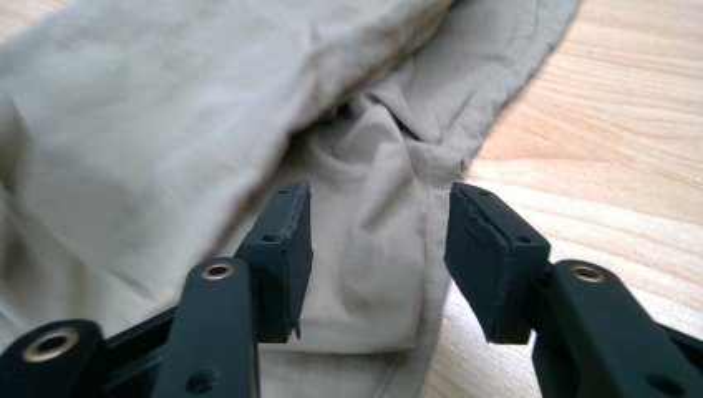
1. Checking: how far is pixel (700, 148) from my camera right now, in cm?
15.1 cm
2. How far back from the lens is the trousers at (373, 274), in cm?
11.7 cm
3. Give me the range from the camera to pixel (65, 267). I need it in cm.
14.7 cm
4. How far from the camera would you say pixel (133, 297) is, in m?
0.133 m
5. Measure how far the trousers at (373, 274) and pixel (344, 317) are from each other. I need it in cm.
1.7 cm
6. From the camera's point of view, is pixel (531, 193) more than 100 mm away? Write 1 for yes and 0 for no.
1
